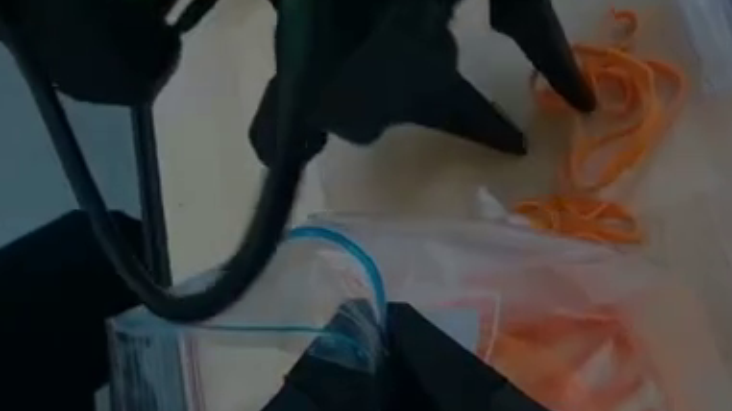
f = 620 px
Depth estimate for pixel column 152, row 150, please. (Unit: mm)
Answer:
It's 422 millimetres away.
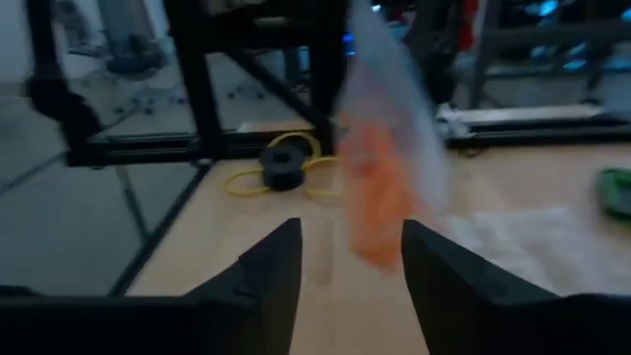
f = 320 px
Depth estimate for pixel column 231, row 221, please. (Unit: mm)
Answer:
It's 405 millimetres away.
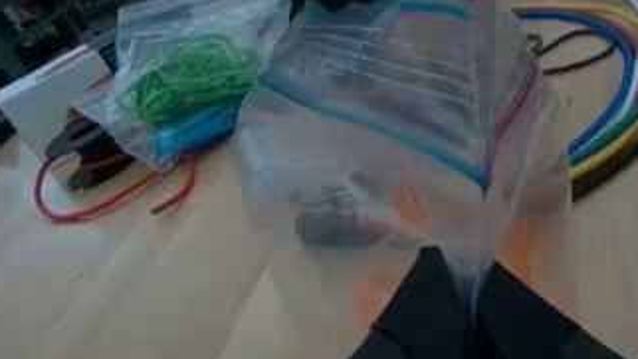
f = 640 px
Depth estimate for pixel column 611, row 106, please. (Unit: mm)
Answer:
It's 305 millimetres away.
